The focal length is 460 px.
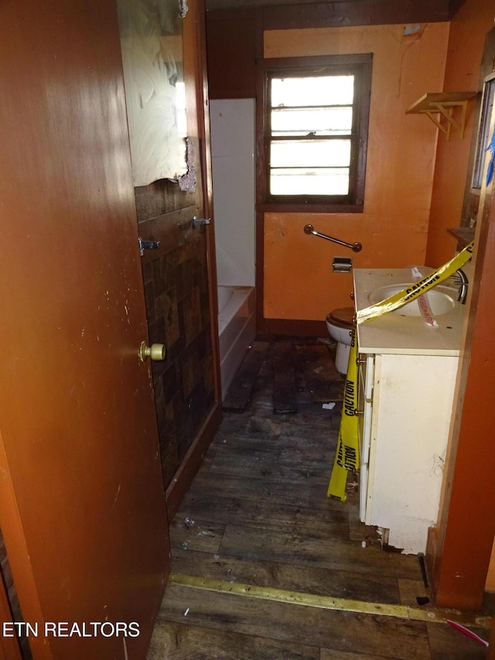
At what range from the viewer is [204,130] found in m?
2.18

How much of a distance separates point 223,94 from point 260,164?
22.4 inches

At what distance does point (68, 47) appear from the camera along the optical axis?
2.84 feet

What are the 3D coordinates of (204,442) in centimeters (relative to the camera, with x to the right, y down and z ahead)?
(-22, 59, 238)

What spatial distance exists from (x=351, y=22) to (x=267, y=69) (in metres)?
0.63

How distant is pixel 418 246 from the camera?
11.6 feet

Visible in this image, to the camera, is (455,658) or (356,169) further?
(356,169)

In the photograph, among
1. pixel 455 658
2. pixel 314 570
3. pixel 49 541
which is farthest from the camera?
pixel 314 570

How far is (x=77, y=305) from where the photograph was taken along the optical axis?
0.93 metres

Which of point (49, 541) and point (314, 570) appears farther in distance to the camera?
point (314, 570)

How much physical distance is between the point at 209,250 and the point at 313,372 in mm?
1357

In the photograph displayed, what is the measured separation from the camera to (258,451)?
244 cm

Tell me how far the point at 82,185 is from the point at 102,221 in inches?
4.4

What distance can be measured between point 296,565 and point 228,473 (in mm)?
633

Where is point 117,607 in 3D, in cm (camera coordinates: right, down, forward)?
(-33, 71, 117)

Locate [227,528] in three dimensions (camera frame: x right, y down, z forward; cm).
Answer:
(-8, 83, 192)

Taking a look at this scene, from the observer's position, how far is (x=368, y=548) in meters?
1.80

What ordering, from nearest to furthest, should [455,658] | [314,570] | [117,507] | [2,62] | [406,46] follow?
[2,62] < [117,507] < [455,658] < [314,570] < [406,46]

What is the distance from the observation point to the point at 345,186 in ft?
11.6

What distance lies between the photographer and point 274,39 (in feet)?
10.8

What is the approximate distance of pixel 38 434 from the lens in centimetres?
81

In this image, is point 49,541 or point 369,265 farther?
point 369,265

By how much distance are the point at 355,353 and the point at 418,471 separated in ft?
1.76
